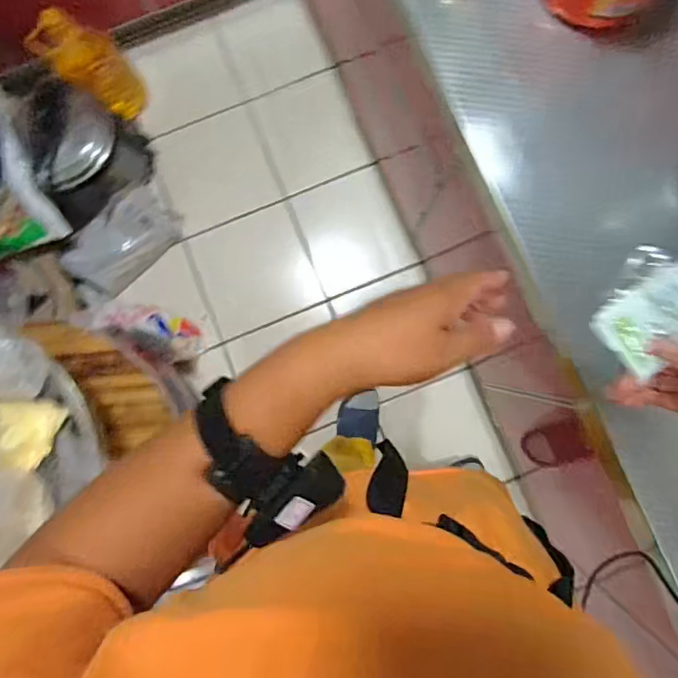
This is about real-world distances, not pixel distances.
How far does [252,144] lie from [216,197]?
17.3 cm

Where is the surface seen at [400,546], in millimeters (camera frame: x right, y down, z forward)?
(36, 119, 312)

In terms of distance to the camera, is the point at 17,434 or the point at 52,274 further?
the point at 52,274

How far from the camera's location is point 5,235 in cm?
109.1

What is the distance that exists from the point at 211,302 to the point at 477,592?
116.2 centimetres

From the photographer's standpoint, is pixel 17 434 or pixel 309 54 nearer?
pixel 17 434

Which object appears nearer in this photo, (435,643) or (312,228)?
(435,643)

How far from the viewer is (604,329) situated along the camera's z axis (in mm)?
396

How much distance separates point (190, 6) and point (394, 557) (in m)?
1.43

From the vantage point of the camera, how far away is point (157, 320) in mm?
1180

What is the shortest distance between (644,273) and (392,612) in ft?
1.01

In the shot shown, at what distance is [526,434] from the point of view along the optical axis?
1233 mm

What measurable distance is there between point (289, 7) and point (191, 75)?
1.020 feet

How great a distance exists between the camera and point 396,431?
133.1 centimetres

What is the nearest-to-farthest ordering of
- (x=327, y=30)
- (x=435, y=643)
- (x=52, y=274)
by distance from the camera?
(x=435, y=643) < (x=52, y=274) < (x=327, y=30)

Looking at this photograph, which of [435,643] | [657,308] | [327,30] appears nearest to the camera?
[435,643]

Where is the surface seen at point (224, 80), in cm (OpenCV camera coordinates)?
(-30.8, -69.1, 131.0)

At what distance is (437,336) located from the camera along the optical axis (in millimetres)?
339

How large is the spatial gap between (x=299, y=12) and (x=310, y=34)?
2.38 inches

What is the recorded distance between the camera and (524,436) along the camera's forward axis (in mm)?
1234

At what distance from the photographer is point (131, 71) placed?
1.23 metres

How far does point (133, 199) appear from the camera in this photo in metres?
1.19

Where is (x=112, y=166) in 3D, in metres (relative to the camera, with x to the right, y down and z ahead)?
(-0.524, -0.401, 1.147)
